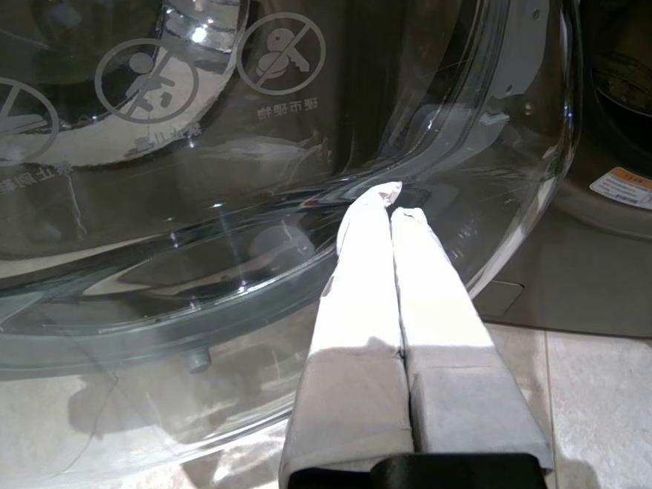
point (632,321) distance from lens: 72 centimeters.
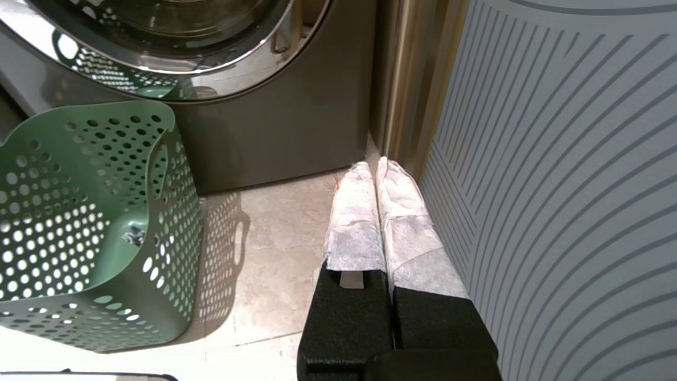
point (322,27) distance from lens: 64 centimeters.
